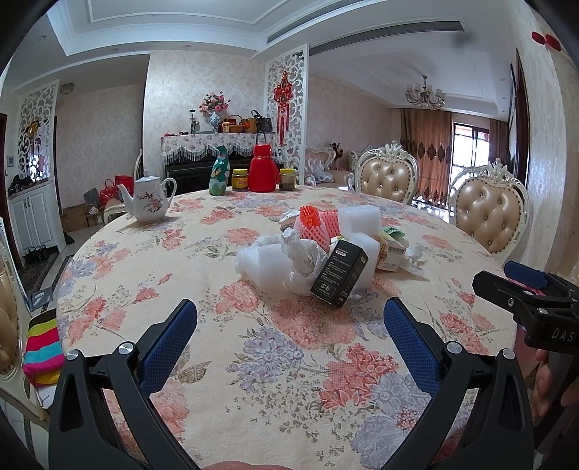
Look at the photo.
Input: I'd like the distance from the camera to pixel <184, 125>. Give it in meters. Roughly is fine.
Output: about 2.38 meters
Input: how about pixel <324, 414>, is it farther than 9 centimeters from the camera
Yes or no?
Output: yes
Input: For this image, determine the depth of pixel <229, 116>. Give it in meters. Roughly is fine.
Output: about 2.70 meters
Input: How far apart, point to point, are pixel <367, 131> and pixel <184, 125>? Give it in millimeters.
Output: about 4005 millimeters
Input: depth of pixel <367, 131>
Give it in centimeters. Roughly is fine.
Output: about 460 centimeters
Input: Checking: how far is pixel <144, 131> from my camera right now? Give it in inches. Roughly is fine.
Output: about 83 inches
